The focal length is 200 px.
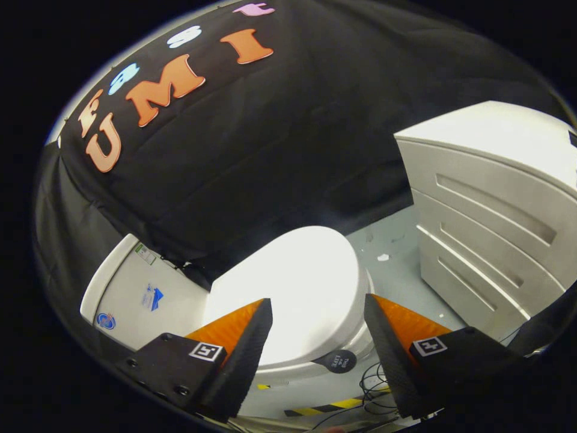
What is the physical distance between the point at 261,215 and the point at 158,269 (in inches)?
26.53

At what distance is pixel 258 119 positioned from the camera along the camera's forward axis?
0.789m

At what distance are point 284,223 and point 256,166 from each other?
405 millimetres

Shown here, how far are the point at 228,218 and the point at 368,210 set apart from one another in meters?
0.822

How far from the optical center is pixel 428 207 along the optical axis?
34.2 centimetres

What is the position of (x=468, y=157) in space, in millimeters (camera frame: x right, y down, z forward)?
(222, -92, 159)

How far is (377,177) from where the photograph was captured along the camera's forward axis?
3.314 feet

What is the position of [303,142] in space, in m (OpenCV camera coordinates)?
(0.063, -0.402, 0.877)

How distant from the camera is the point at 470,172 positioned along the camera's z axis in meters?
0.170

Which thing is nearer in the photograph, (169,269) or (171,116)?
(169,269)

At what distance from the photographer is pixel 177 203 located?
0.960 m

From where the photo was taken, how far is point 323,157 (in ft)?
3.042

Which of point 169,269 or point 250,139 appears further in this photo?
point 250,139

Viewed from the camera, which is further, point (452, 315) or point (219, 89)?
point (219, 89)

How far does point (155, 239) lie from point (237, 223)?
24.36 inches

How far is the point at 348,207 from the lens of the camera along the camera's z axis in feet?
3.648

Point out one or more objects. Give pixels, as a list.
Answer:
- yellow-black striped tape [323,409]
- white cabinet [497,228]
- small dark round tag [340,361]

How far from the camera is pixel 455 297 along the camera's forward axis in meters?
0.356
